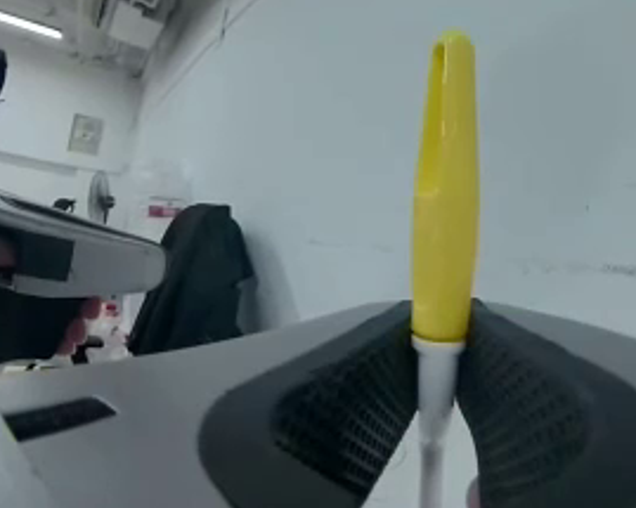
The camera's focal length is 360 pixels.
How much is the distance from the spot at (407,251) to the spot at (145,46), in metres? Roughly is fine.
4.80 metres
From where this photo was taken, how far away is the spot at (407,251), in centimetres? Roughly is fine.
69 centimetres
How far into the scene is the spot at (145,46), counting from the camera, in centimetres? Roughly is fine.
405 centimetres
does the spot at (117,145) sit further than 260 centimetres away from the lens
yes
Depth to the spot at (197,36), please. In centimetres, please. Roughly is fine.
251 centimetres
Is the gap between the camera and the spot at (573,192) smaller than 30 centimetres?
no
